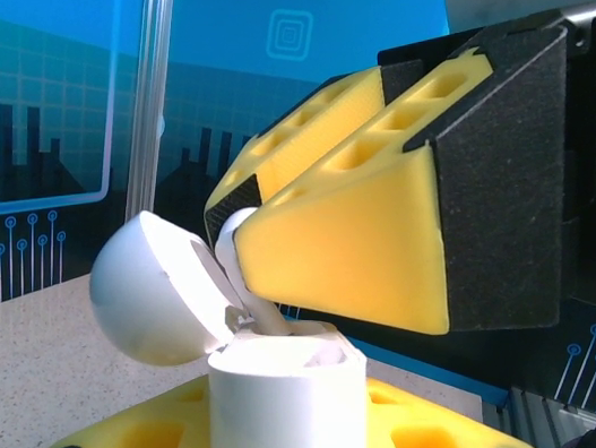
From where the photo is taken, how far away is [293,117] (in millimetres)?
127

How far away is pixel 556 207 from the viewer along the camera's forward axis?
86mm

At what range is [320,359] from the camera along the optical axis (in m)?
0.060

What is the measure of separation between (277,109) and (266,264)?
2.333 feet

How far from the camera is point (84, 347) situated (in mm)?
578

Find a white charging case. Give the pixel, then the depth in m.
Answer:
[283, 422], 0.049 m

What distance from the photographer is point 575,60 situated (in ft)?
0.315

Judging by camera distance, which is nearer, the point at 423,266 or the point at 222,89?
the point at 423,266

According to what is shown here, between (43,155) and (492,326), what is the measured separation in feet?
2.426

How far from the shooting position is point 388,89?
0.402ft

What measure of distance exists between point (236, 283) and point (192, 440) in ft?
0.106

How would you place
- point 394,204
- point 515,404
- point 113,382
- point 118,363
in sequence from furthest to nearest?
1. point 515,404
2. point 118,363
3. point 113,382
4. point 394,204

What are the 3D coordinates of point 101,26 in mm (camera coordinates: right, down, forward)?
(-323, -323, 717)

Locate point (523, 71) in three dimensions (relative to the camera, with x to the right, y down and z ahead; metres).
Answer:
(0.038, -0.025, 0.075)

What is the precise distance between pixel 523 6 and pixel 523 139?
0.066 m

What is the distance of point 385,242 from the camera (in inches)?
3.00

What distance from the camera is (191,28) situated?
0.797 m

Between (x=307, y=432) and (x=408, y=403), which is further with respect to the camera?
(x=408, y=403)
